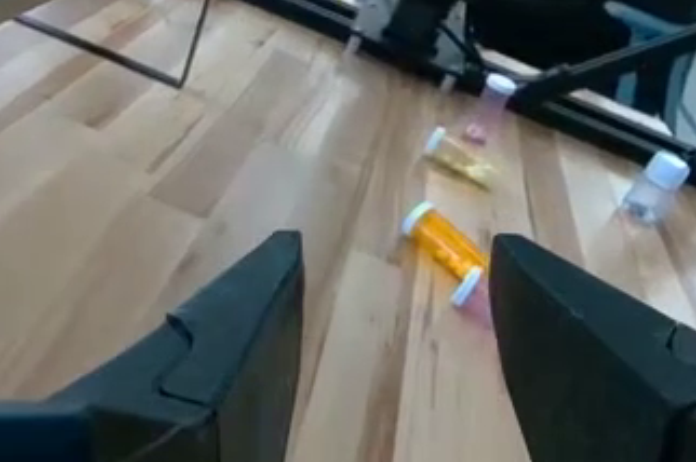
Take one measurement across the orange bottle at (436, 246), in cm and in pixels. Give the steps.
Real size ≈ 6.7 cm
Edge pixels: (406, 217), (477, 287)
Size in the image = √((477 - 406)² + (287 - 217)²) = 100 px
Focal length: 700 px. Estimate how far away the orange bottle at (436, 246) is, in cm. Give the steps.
Distance = focal length × real size / size in the image = 700 × 6.7 / 100 = 46.9 cm
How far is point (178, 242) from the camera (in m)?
0.387
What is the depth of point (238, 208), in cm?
43.5
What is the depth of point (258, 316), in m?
0.076
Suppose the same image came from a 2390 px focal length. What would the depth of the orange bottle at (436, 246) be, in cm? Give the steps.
Distance = focal length × real size / size in the image = 2390 × 6.7 / 100 = 160.1 cm
